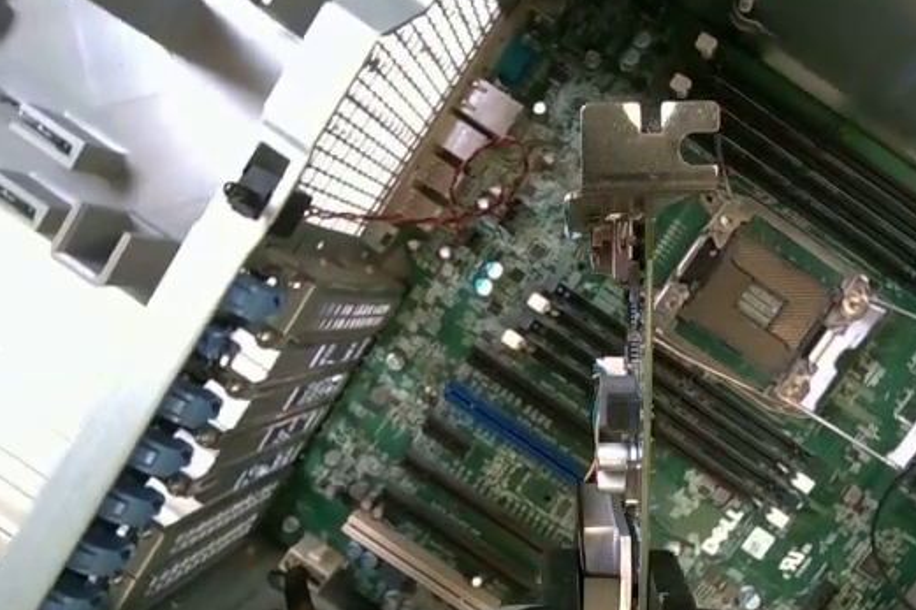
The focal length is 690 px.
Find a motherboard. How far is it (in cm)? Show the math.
Location: (848, 320)
Endpoints: (410, 214), (913, 581)
Span in pixels = √((913 − 410)² + (581 − 214)²) = 623 px
Physical span ≈ 29.7 cm
Depth = focal length × physical span ÷ span in pixels = 690 × 29.7 ÷ 623 = 32.9 cm
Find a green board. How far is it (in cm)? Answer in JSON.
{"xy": [770, 579], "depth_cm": 33.8}
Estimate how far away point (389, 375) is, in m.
0.340
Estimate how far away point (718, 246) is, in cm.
32.3
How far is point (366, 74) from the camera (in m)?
0.207
